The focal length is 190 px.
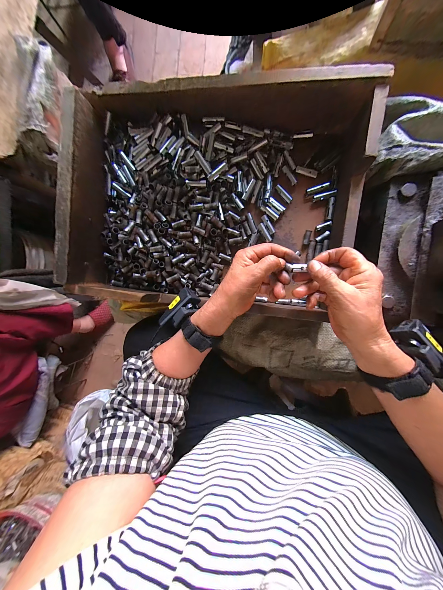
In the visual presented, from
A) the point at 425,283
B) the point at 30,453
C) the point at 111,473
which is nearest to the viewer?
the point at 111,473

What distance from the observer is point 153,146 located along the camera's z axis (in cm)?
32.0

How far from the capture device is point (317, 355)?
34.1 cm

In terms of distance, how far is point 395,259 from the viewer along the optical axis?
0.935ft

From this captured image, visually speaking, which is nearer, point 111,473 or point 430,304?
point 111,473

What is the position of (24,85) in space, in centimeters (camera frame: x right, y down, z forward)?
(-54.3, -57.7, 51.7)

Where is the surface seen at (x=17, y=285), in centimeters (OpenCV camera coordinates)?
(-63.1, -3.0, 58.3)

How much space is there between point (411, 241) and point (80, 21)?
180.7 centimetres

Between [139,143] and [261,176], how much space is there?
0.725ft

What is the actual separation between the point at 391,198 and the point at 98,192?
488 millimetres

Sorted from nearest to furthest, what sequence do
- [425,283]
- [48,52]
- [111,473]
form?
[111,473] < [425,283] < [48,52]

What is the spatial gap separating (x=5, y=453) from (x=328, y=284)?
1189 mm

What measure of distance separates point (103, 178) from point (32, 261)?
651mm

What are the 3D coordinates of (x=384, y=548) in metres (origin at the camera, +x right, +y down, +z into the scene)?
(0.139, 0.216, 0.160)

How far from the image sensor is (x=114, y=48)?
0.779 metres

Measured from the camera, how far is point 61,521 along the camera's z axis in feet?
0.572

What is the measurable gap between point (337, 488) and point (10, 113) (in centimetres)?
105.5

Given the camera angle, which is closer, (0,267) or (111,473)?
(111,473)

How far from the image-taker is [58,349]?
3.443ft

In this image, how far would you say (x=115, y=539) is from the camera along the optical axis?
0.168 meters

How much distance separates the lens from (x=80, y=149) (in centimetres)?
30.2

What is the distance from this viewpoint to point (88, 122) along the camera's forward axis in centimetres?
30.9

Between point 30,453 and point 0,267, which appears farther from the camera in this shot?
point 30,453
